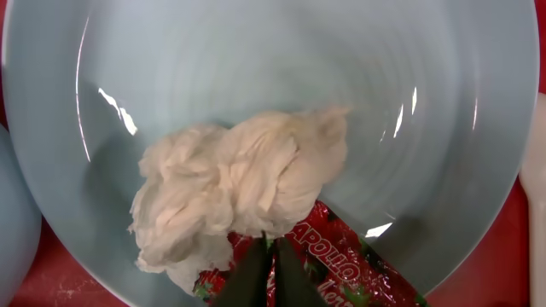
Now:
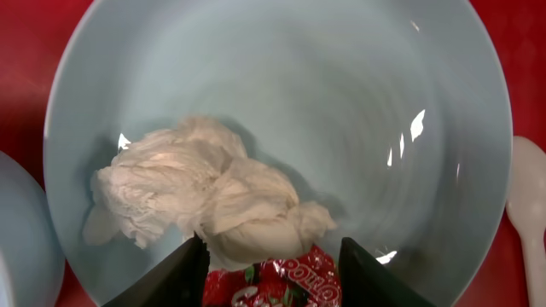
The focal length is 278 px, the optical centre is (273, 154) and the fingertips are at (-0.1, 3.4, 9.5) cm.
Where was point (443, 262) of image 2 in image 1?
[444, 230]
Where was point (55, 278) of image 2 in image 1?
[28, 234]
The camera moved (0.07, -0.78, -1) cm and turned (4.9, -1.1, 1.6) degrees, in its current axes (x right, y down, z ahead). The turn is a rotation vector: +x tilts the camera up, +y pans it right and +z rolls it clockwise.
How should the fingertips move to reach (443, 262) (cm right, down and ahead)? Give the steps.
In image 1: (444, 230)
Lens distortion: small
With the camera's turn undone = (444, 230) rotated by (-4.9, 1.1, -1.6) degrees = (459, 252)
Shift in x = 459 - 443 = 16 px
Pixels from centre = 459 - 273 = 186 px
Depth = (focal length * move right - pixels from centre * move ahead) / shift = (278 * 0.07 - 186 * (-1)) / 16 = (19.46 - (-186)) / 16 = 205.46 / 16 = 12.8 cm
Right of the camera = (x - centre x) * depth / focal length = (443 - 273) * 12.8 / 278 = 7.8 cm
Down from the camera = (y - centre y) * depth / focal length = (262 - 154) * 12.8 / 278 = 5.0 cm
Offset = (right, down, depth) - fingertips = (7.8, 5.0, 12.8) - (-0.1, 3.4, 9.5) = (7.9, 1.6, 3.3) cm
Between the fingers? no
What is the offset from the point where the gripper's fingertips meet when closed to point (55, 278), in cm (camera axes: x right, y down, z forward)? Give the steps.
In image 1: (28, 234)
Lens distortion: small
With the camera's turn undone = (28, 234) rotated by (-4.9, 1.1, -1.6) degrees = (33, 266)
Shift in x = 33 - 55 = -22 px
Pixels from centre = 33 - 273 = -240 px
Depth = (focal length * move right - pixels from centre * move ahead) / shift = (278 * 0.07 - (-240) * (-1)) / (-22) = (19.46 - 240) / (-22) = -220.54 / (-22) = 10.0 cm
Right of the camera ≈ -8.0 cm
Down from the camera ≈ 4.5 cm
Offset = (right, down, depth) - fingertips = (-8.0, 4.5, 10.0) - (-0.1, 3.4, 9.5) = (-7.9, 1.1, 0.5) cm
Between the fingers? no
